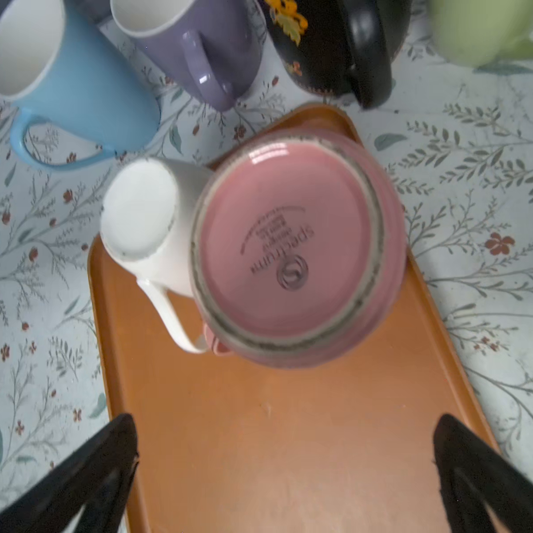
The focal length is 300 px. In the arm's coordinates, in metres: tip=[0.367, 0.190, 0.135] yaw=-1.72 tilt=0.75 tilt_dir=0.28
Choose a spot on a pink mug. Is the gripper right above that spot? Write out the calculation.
Pink mug: pixel (290, 249)
Going straight down, the gripper lands at: (345, 372)
Offset right in the picture ≈ 0.002 m
Offset up in the picture ≈ 0.056 m
Picture right, in the arm's axes = (cos(yaw), sin(yaw)) = (cos(-1.72), sin(-1.72)) = (-0.149, -0.989)
Picture up, in the arm's axes = (-sin(yaw), cos(yaw)) = (0.989, -0.149)
Move = offset right × picture right + offset up × picture up = 0.002 × (-0.149, -0.989) + 0.056 × (0.989, -0.149) = (0.055, -0.010) m
Target = tip + move = (0.367, 0.190) + (0.055, -0.010) = (0.422, 0.180) m
Length of the move = √(0.055² + (-0.010)²) = 0.056 m
Lined up (within 0.02 m)? 0.056 ≥ 0.02, so no
